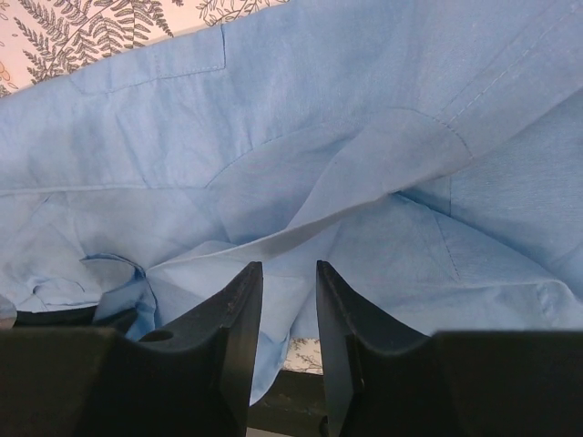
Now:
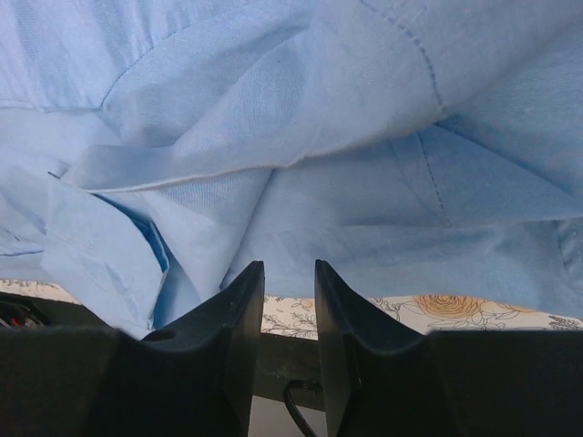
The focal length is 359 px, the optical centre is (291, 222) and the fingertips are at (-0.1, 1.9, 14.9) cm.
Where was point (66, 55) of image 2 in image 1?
[187, 154]
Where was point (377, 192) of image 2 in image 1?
[410, 260]
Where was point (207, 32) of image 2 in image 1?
[294, 139]
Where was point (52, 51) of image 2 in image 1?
[178, 151]
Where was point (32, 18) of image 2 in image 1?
[167, 131]
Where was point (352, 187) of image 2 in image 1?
[392, 255]
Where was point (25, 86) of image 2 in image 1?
[157, 172]
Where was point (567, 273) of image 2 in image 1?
[545, 317]
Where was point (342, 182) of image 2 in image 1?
[383, 253]
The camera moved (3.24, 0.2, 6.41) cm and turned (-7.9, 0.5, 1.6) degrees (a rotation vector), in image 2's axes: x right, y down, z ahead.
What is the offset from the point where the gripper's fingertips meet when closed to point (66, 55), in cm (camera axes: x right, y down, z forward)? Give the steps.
Match in image 1: (187, 154)
Lens distortion: small
Without the rotation = (187, 154) rotated by (7.9, -0.5, -1.6) degrees = (177, 104)
Parallax in x = 177 - 66 = 111 px
Pixels from centre = 177 - 291 = -114 px
Depth = (focal length * move right - pixels from centre * move ahead) / parallax = (359 * 3.24 - (-114) * 6.41) / 111 = (1163.16 - (-730.74)) / 111 = 1893.9 / 111 = 17.1 cm
Right of the camera ~ -11.0 cm
Down from the camera ~ -8.0 cm
From the fingertips = (right, down, depth) - fingertips = (-11.0, -8.0, 17.1) - (-0.1, 1.9, 14.9) = (-10.9, -9.9, 2.2) cm
Between the fingers? no
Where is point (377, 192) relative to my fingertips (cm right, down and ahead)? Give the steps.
Match in image 1: (410, 260)
Lens distortion: small
Without the rotation = (410, 260) rotated by (7.9, -0.5, -1.6) degrees = (406, 207)
Parallax in x = 406 - 377 = 29 px
Pixels from centre = 406 - 291 = 115 px
Depth = (focal length * move right - pixels from centre * move ahead) / parallax = (359 * 3.24 - 115 * 6.41) / 29 = (1163.16 - 737.15) / 29 = 426.01 / 29 = 14.7 cm
Right of the camera = (x - centre x) * depth / focal length = (377 - 291) * 14.7 / 359 = 3.5 cm
Down from the camera = (y - centre y) * depth / focal length = (192 - 222) * 14.7 / 359 = -1.2 cm
From the fingertips = (right, down, depth) - fingertips = (3.5, -1.2, 14.7) - (-0.1, 1.9, 14.9) = (3.6, -3.1, -0.2) cm
Between the fingers? no
